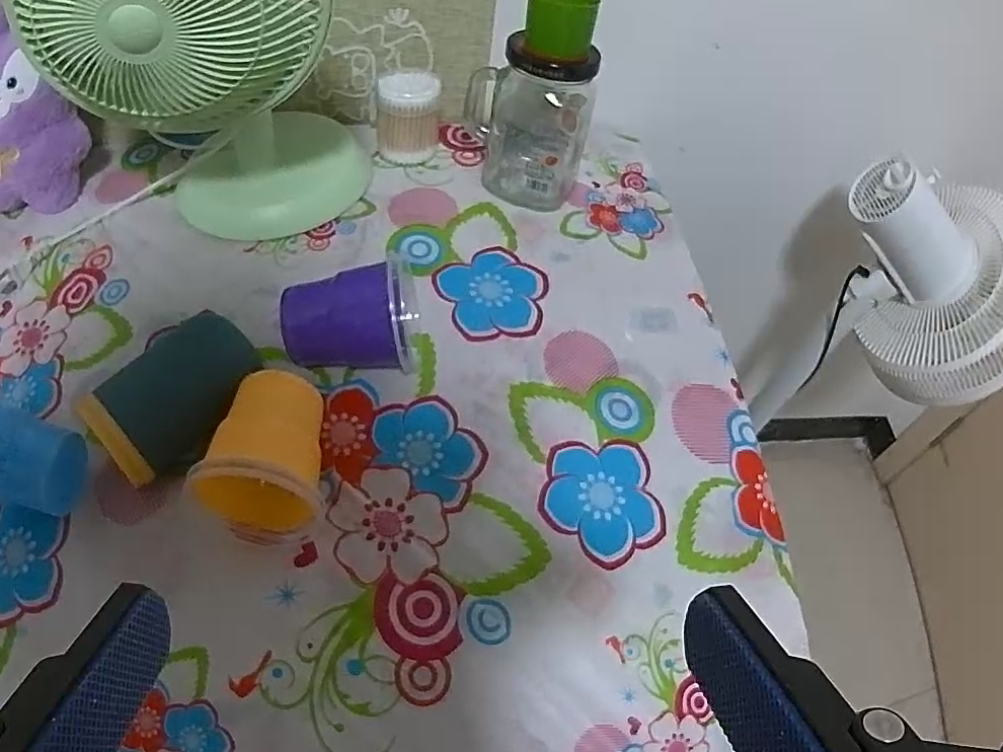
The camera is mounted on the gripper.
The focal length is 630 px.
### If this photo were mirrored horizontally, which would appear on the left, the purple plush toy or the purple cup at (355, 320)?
The purple cup

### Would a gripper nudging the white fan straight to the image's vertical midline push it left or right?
Left

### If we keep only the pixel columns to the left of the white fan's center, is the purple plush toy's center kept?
Yes

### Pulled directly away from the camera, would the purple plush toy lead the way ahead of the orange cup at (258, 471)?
Yes

